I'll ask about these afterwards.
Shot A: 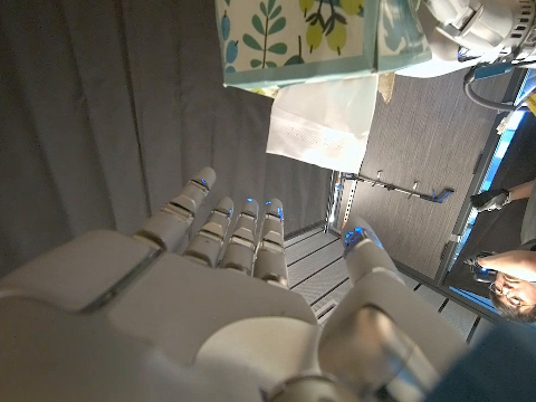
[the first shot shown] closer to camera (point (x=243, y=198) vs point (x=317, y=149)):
Point (x=317, y=149).
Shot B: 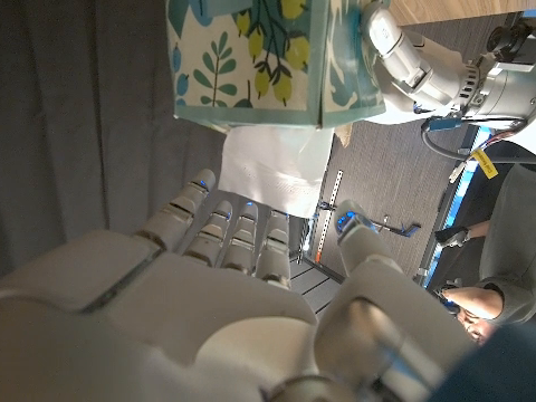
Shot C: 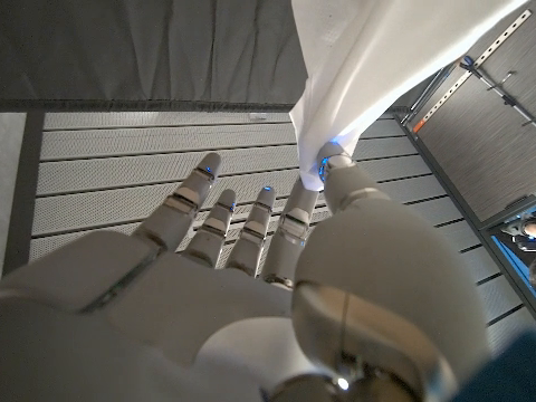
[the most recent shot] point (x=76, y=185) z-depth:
124.7 cm.
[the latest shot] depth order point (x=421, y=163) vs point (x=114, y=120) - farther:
Point (x=421, y=163).
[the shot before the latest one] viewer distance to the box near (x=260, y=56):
11.2 cm.
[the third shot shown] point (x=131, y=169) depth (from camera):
137.2 cm.
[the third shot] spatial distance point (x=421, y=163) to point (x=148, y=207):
212.5 cm.
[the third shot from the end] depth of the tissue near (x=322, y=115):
14.1 cm.
